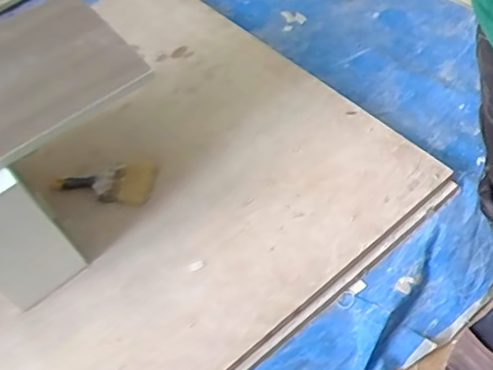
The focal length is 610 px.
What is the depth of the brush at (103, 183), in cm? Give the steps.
Edge pixels: (54, 187), (156, 168)
Real size across the view: about 23.2 cm
Size in the image = sqrt((156 - 54)^2 + (187 - 168)^2) = 104 px
Distance from the camera = focal length * real size / size in the image = 610 * 23.2 / 104 = 136.1 cm
